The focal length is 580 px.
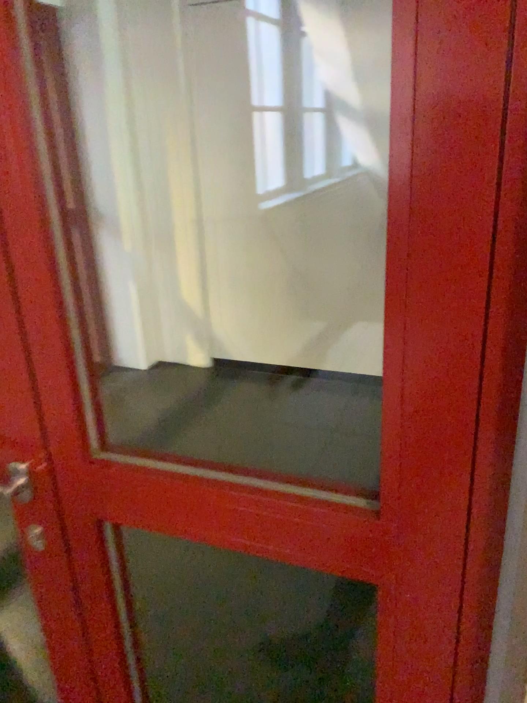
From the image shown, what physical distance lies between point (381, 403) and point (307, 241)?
9.43ft

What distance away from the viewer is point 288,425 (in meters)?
3.12

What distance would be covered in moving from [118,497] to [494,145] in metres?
0.63

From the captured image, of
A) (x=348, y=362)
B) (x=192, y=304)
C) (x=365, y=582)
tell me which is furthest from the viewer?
(x=192, y=304)

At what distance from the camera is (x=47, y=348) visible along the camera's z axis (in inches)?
29.6

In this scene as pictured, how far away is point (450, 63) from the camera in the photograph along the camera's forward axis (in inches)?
18.6

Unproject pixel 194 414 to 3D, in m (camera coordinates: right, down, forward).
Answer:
(-0.38, 0.40, 3.31)

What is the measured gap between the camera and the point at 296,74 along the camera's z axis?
312cm

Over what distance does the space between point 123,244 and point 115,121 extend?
74 cm

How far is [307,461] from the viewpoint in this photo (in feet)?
9.03

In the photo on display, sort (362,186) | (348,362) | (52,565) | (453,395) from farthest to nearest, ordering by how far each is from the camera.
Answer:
(348,362)
(362,186)
(52,565)
(453,395)

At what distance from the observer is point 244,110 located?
3.29 m

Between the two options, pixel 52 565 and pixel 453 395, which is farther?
pixel 52 565

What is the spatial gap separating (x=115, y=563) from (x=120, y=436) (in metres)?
2.30

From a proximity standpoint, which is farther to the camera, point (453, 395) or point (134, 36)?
point (134, 36)

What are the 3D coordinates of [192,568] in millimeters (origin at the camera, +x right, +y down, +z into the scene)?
(-260, 831, 2158)

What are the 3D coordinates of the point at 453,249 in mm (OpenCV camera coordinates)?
(170, -84, 521)

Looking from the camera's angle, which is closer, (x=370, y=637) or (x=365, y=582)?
(x=365, y=582)

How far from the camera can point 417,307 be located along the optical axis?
0.55 metres

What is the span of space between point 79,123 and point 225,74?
3.00 ft

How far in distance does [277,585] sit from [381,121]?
230cm

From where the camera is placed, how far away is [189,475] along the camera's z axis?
761 millimetres

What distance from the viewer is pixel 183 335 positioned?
3.96 metres
